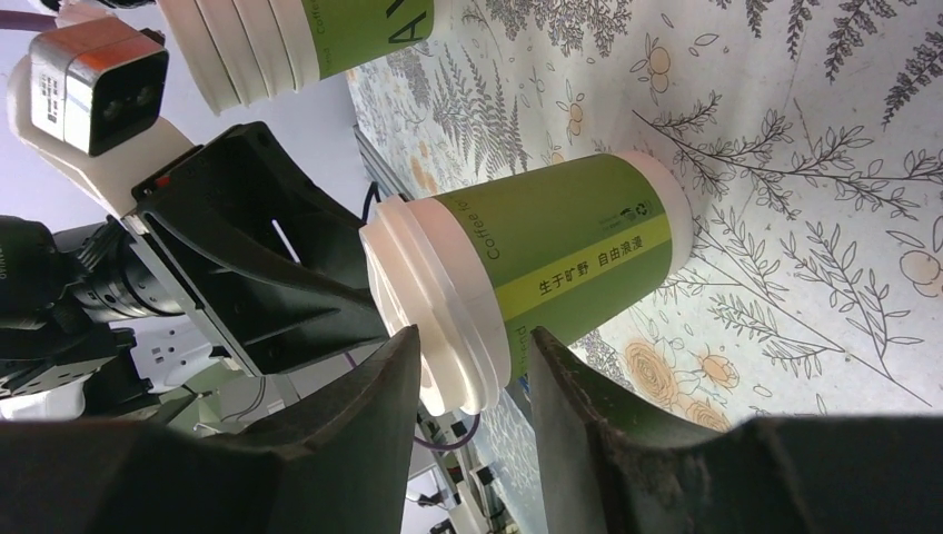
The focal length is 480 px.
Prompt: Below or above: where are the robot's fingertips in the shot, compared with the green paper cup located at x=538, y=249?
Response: Below

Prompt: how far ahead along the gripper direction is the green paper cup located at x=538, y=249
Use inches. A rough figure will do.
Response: 1 inch

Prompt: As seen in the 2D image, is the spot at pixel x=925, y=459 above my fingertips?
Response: No

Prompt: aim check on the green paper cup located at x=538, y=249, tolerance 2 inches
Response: Yes

